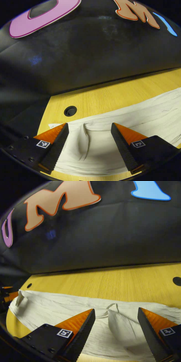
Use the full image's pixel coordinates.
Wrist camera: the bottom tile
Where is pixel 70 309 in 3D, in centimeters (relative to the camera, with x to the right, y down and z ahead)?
(-7.2, 13.3, 25.8)

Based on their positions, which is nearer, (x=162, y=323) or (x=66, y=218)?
(x=162, y=323)

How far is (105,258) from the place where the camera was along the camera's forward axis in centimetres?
35.7

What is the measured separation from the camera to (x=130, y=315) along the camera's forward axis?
0.606 ft

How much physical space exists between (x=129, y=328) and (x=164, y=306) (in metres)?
0.12

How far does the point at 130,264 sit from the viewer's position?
0.37 m

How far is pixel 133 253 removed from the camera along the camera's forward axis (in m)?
0.32

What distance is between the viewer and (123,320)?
177 mm

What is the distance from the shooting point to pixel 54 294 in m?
0.35

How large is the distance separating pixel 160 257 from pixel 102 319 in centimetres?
36.9

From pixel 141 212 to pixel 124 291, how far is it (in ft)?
1.03

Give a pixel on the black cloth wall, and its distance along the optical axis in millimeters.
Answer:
(115,235), 277 millimeters

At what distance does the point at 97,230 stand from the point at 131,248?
14.8 centimetres

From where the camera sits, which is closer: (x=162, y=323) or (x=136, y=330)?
(x=162, y=323)

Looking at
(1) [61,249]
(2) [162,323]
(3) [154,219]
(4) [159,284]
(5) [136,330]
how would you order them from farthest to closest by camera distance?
1. (1) [61,249]
2. (4) [159,284]
3. (3) [154,219]
4. (5) [136,330]
5. (2) [162,323]

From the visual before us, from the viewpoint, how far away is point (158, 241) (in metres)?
0.25

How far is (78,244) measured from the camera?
12.98 inches

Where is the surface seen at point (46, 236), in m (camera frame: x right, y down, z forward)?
(-0.198, -0.162, 0.318)
